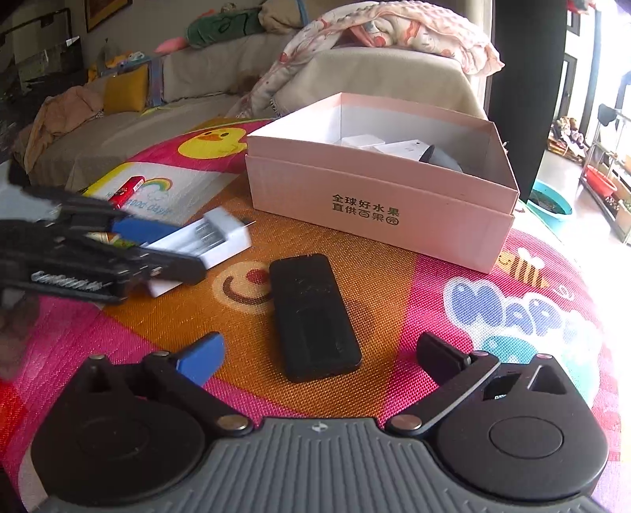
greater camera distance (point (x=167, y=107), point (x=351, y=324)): point (x=167, y=107)
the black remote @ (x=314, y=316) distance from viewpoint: 15.8 cm
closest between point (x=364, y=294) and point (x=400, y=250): point (x=364, y=294)
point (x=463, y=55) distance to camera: 38.6 cm
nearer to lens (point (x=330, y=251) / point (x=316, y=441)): point (x=316, y=441)
